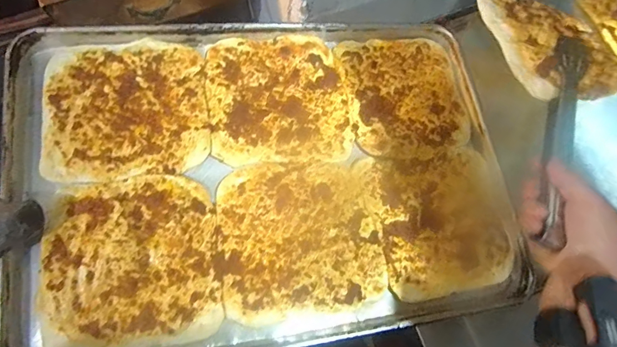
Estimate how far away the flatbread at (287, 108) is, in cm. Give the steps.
Endpoints: (206, 100), (349, 100)
True size ≈ 18.9 cm
Size in pixels = 349 − 206 = 143 px
Focal length ≈ 400 px
Distance = focal length × true size ÷ size in pixels = 400 × 18.9 ÷ 143 = 52.9 cm
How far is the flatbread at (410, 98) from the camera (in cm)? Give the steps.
Endpoints: (333, 49), (468, 141)
True size ≈ 23.1 cm
Size in pixels = √((468 − 333)² + (141 − 49)²) = 163 px
Distance = focal length × true size ÷ size in pixels = 400 × 23.1 ÷ 163 = 56.7 cm
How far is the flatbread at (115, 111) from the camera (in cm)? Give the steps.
Endpoints: (42, 114), (208, 114)
True size ≈ 20.2 cm
Size in pixels = 208 − 42 = 166 px
Distance = focal length × true size ÷ size in pixels = 400 × 20.2 ÷ 166 = 48.7 cm
